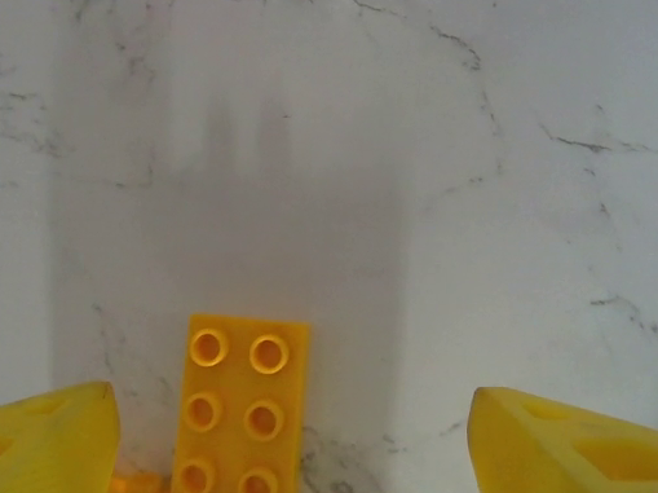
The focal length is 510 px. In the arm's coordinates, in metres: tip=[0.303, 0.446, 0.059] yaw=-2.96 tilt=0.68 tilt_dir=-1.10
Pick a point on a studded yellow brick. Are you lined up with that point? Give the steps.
Studded yellow brick: at (233, 418)
Going straight down, the gripper lands at: (331, 387)
Offset right in the picture ~ -0.023 m
Offset up in the picture ~ -0.007 m
Picture right, in the arm's axes = (cos(yaw), sin(yaw)) = (cos(-2.96), sin(-2.96)) = (-0.984, -0.181)
Picture up, in the arm's axes = (-sin(yaw), cos(yaw)) = (0.181, -0.984)
Move = offset right * picture right + offset up * picture up = -0.023 * (-0.984, -0.181) + (-0.007) * (0.181, -0.984) = (0.021, 0.011) m
Target = tip + move = (0.303, 0.446) + (0.021, 0.011) = (0.324, 0.457) m
Distance to move = sqrt(0.021**2 + 0.011**2) = 0.024 m
Lined up (within 0.02 m)? 0.024 >= 0.02, so no
